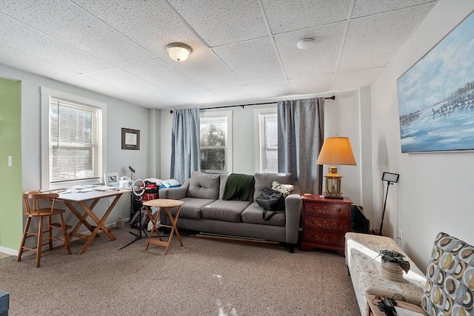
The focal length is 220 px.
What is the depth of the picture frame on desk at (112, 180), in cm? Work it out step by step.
Edge pixels: (104, 179), (119, 179)
True size ≈ 25.3 cm
Size in pixels = 119 − 104 = 15 px
Distance = focal length × true size / size in pixels = 220 × 25.3 / 15 = 371.1 cm
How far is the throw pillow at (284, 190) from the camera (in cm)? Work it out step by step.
Edge pixels: (271, 186), (293, 191)
True size ≈ 32.6 cm
Size in pixels = √((293 − 271)² + (191 − 186)²) = 23 px
Distance = focal length × true size / size in pixels = 220 × 32.6 / 23 = 311.8 cm
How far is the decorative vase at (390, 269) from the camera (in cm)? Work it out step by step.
Edge pixels: (380, 271), (403, 271)
True size ≈ 14.7 cm
Size in pixels = 403 − 380 = 23 px
Distance = focal length × true size / size in pixels = 220 × 14.7 / 23 = 140.6 cm
